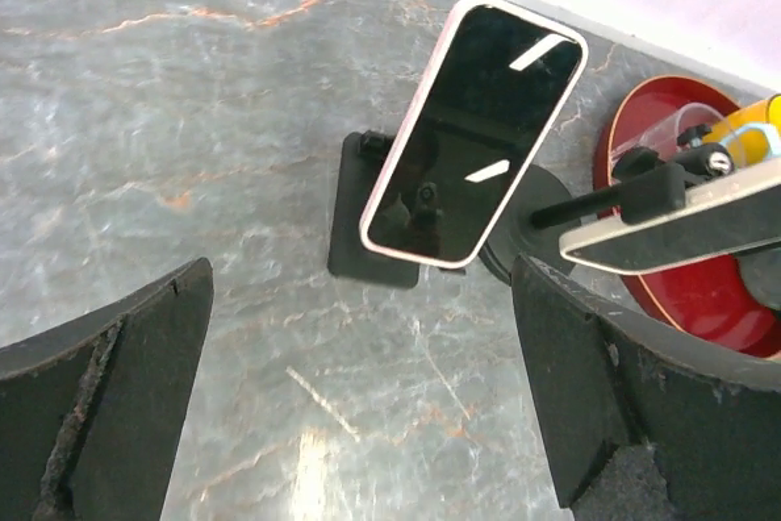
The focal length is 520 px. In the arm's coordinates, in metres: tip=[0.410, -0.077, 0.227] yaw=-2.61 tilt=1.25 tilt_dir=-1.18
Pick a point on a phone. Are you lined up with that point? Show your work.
Phone: at (505, 67)
Going straight down, the gripper lands at: (240, 336)
Offset right in the image ≈ 0.091 m
Offset up in the image ≈ 0.118 m
Image right, in the arm's axes = (cos(yaw), sin(yaw)) = (cos(-2.61), sin(-2.61)) = (-0.862, -0.507)
Image up, in the arm's axes = (-sin(yaw), cos(yaw)) = (0.507, -0.862)
Move = offset right × image right + offset up × image up = 0.091 × (-0.862, -0.507) + 0.118 × (0.507, -0.862) = (-0.019, -0.148) m
Target = tip + move = (0.410, -0.077) + (-0.019, -0.148) = (0.391, -0.225) m
Length of the move = √((-0.019)² + (-0.148)²) = 0.149 m
Lined up (within 0.02 m)? 0.149 ≥ 0.02, so no
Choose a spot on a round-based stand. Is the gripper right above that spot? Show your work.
Round-based stand: at (513, 237)
Going straight down, the gripper lands at: (240, 336)
Offset right in the image ≈ 0.210 m
Offset up in the image ≈ 0.084 m
Image right, in the arm's axes = (cos(yaw), sin(yaw)) = (cos(-2.61), sin(-2.61)) = (-0.862, -0.507)
Image up, in the arm's axes = (-sin(yaw), cos(yaw)) = (0.507, -0.862)
Move = offset right × image right + offset up × image up = 0.210 × (-0.862, -0.507) + 0.084 × (0.507, -0.862) = (-0.138, -0.179) m
Target = tip + move = (0.410, -0.077) + (-0.138, -0.179) = (0.272, -0.256) m
Length of the move = √((-0.138)² + (-0.179)²) = 0.226 m
Lined up (within 0.02 m)? 0.226 ≥ 0.02, so no
